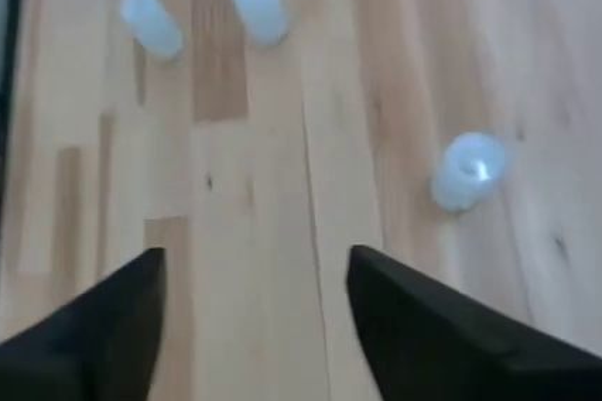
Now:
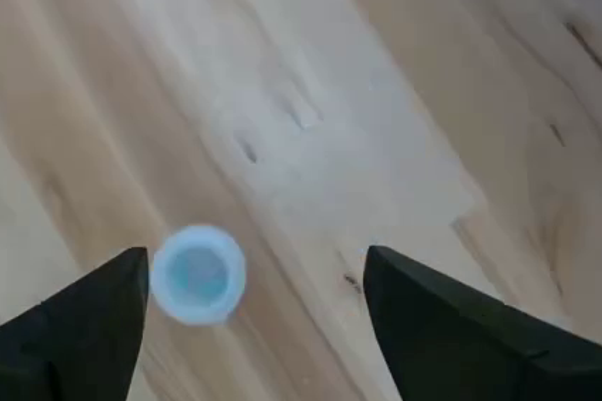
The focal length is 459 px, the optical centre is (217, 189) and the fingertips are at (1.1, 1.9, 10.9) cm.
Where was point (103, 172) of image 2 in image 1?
[411, 107]
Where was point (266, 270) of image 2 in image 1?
[494, 202]
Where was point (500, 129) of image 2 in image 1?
out of view
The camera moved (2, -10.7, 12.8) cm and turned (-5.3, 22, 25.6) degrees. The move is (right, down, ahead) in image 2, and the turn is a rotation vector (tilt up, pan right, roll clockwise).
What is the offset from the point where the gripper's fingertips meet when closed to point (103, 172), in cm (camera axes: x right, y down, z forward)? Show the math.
Same point in image 1: (411, 107)
Lens distortion: small
With the camera's turn undone = (411, 107) rotated by (5.3, -22, -25.6) degrees = (172, 34)
Parallax in y = 34 - 172 = -138 px
Pixels from centre = 34 - 189 = -155 px
Depth = (focal length × move down - pixels from centre × move ahead) / parallax = (459 × (-10.7) - (-155) × 12.8) / (-138) = (-4911.3 - (-1984)) / (-138) = -2927.3 / (-138) = 21.2 cm
Right of the camera = (x - centre x) × depth / focal length = (103 - 217) × 21.2 / 459 = -5.3 cm
Down from the camera = (y - centre y) × depth / focal length = (172 - 189) × 21.2 / 459 = -0.8 cm
From the fingertips = (right, down, depth) - fingertips = (-5.3, -0.8, 21.2) - (1.1, 1.9, 10.9) = (-6.4, -2.7, 10.3) cm
Is that point where the fingertips would close? no
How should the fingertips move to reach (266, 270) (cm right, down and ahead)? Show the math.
Same point in image 1: (494, 202)
Lens distortion: small
With the camera's turn undone = (494, 202) rotated by (5.3, -22, -25.6) degrees = (270, 91)
Parallax in y = 91 - 270 = -179 px
Pixels from centre = 91 - 189 = -98 px
Depth = (focal length × move down - pixels from centre × move ahead) / parallax = (459 × (-10.7) - (-98) × 12.8) / (-179) = (-4911.3 - (-1254.4)) / (-179) = -3656.9 / (-179) = 20.4 cm
Right of the camera = (x - centre x) × depth / focal length = (266 - 217) × 20.4 / 459 = 2.2 cm
Down from the camera = (y - centre y) × depth / focal length = (270 - 189) × 20.4 / 459 = 3.6 cm
From the fingertips = (right, down, depth) - fingertips = (2.2, 3.6, 20.4) - (1.1, 1.9, 10.9) = (1.1, 1.7, 9.5) cm
Is that point where the fingertips would close? no
